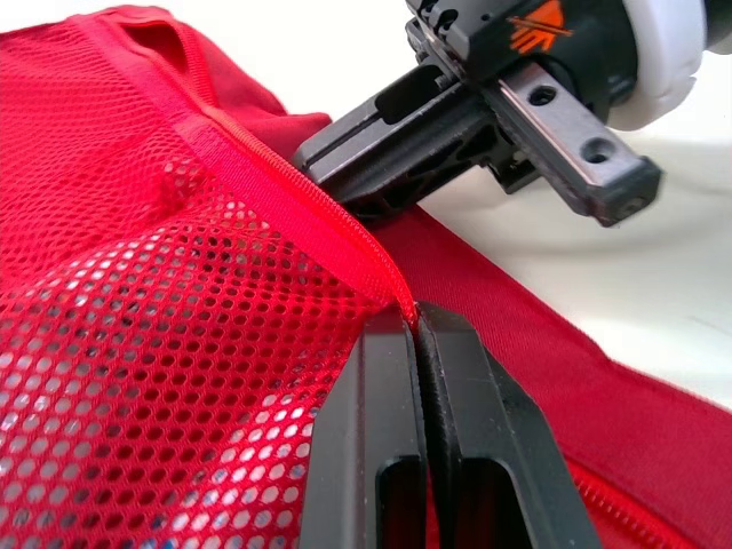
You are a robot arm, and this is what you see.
Operator: Can you see whether pixel (65, 37) or pixel (108, 305) is farther from the camera?
Robot: Pixel (65, 37).
Operator: closest to cam between pixel (335, 146) and pixel (422, 240)?
Robot: Pixel (335, 146).
Operator: How far away from the viewer does pixel (195, 415) sit (m)?
Robot: ~0.093 m.
Operator: please estimate depth for pixel (625, 53)
I need it in m.
Robot: ~0.099 m.
Operator: How far away from the viewer does pixel (10, 442) sit (m)?
Robot: ~0.087 m.
